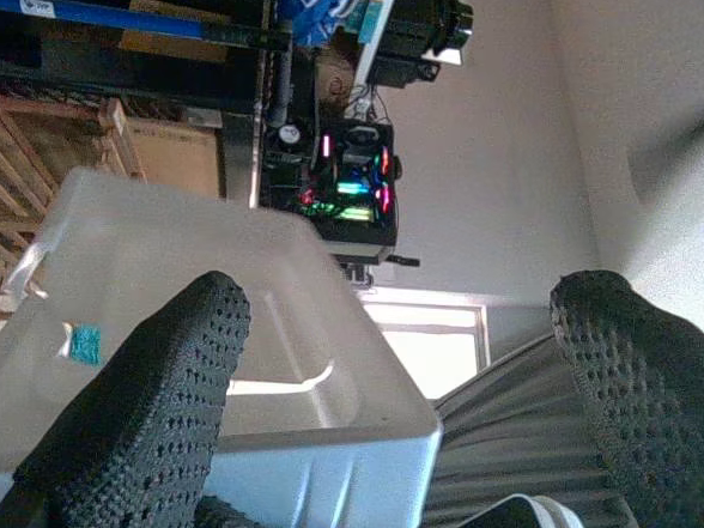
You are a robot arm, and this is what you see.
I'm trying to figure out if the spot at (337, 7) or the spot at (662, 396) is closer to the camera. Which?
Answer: the spot at (662, 396)
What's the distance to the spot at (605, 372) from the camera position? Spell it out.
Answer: eight centimetres
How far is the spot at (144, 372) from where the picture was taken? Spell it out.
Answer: six centimetres
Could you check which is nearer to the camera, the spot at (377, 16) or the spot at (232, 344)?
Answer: the spot at (232, 344)
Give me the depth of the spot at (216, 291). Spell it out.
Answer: nine centimetres
